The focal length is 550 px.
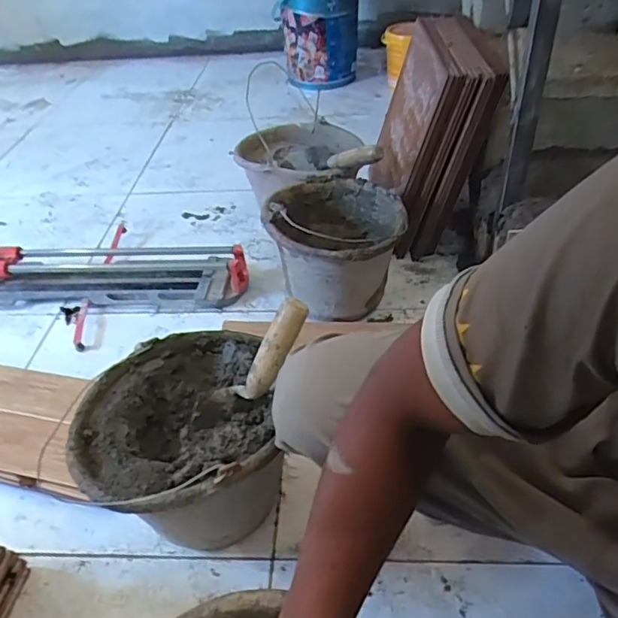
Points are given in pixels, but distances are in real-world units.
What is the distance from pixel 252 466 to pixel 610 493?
13.87 inches

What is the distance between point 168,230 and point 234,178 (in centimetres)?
28.2

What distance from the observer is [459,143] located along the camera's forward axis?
1082 millimetres

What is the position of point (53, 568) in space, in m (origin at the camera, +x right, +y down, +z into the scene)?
(-0.344, 0.348, 0.737)

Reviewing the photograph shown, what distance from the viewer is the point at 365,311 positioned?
105.2 centimetres

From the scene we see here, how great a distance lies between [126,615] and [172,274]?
2.150ft

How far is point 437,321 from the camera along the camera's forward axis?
0.340 m

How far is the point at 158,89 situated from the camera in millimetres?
2278

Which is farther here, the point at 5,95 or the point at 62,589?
the point at 5,95

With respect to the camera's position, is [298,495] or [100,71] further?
[100,71]

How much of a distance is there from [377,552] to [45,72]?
8.382 ft

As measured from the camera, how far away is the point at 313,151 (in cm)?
124.1

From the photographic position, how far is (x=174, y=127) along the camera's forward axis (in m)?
1.804

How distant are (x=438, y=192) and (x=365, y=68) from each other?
51.16 inches

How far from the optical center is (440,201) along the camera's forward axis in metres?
1.168

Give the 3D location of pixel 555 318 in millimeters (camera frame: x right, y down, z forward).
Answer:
(118, 5, 263)

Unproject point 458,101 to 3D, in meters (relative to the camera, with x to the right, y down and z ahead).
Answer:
(0.277, -0.386, 1.016)

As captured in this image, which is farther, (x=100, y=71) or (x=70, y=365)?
(x=100, y=71)

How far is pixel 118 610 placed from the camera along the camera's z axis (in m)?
0.688

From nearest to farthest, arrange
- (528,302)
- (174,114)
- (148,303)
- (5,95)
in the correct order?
(528,302) < (148,303) < (174,114) < (5,95)

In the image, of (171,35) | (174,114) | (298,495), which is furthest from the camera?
(171,35)

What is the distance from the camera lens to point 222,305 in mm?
1121

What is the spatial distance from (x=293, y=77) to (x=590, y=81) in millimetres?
1266
